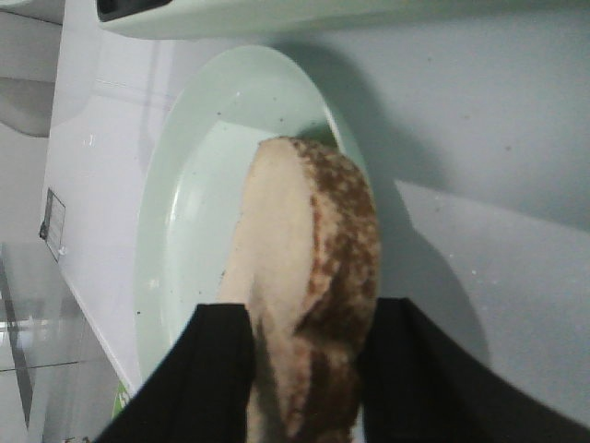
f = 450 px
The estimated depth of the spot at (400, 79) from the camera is 14.7 cm.
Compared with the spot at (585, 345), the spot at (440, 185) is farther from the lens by 3.1 cm.
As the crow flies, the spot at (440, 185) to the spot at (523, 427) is 7.8 cm.
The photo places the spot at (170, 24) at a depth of 17.6 cm.
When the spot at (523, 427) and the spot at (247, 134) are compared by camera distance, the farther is the spot at (247, 134).
